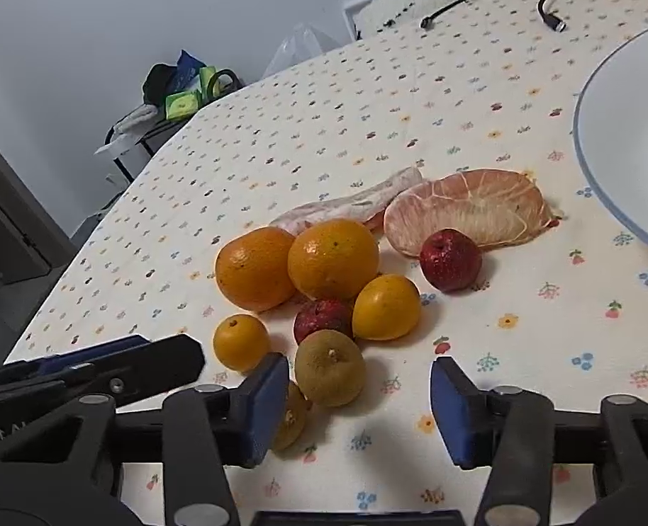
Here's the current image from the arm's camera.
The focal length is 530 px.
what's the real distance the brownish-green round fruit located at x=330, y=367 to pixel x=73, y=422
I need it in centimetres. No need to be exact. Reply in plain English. A straight line from the brownish-green round fruit located at x=330, y=367 to pixel x=73, y=422 would be 11 centimetres long.
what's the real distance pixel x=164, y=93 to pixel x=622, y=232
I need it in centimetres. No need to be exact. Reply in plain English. A straight line from pixel x=164, y=93 to pixel x=622, y=232 would be 195 centimetres long.
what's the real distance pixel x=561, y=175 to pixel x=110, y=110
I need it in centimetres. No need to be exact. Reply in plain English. A straight line from pixel x=561, y=175 to pixel x=110, y=110 would be 234 centimetres long.
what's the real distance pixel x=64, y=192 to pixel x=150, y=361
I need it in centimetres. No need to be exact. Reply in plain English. A straight line from pixel x=64, y=192 to pixel x=150, y=361 would be 288 centimetres long.
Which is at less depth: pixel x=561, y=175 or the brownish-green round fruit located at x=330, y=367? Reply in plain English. Comparing pixel x=561, y=175 and the brownish-green round fruit located at x=330, y=367, the smaller distance from the camera belongs to the brownish-green round fruit located at x=330, y=367.
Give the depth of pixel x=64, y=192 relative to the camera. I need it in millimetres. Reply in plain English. From the lens, pixel x=64, y=192 is about 2647 millimetres away.
